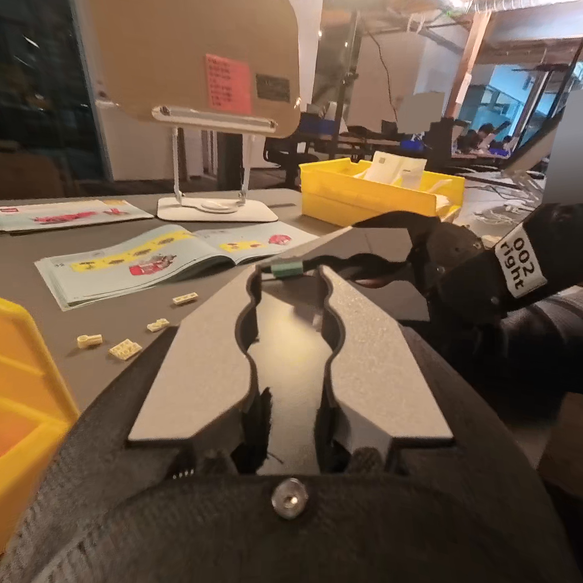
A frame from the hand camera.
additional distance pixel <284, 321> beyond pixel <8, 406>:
169 mm
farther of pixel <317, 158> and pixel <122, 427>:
pixel <317, 158>
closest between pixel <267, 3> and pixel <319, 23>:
pixel <267, 3>
